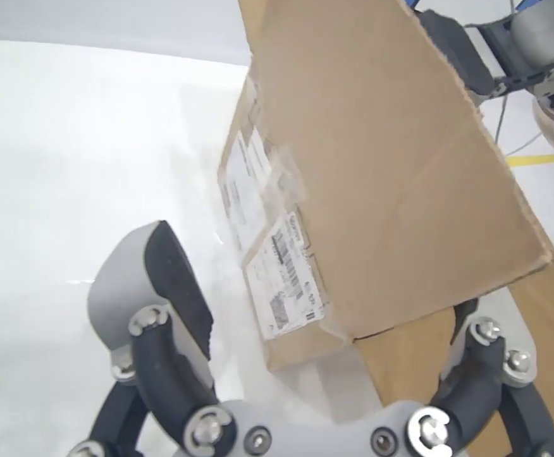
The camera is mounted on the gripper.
**Question:** how far is it the spot at pixel column 209, row 244 to the spot at pixel column 47, row 33
Answer in m. No need to be exact. Just the number.
**Answer:** 1.41

**Question:** If I'm looking through this camera, how far away is the spot at pixel column 271, row 396? Answer in m. No need to be exact. Just the number.
**Answer:** 0.29

**Question:** Which is at less depth: the spot at pixel column 307, row 385 or the spot at pixel column 47, row 33?
**Answer:** spot at pixel column 307, row 385

**Question:** Please report the distance between the lens and the spot at pixel column 166, row 11. Answer in m. No need to be exact. Just the number.
**Answer:** 1.51

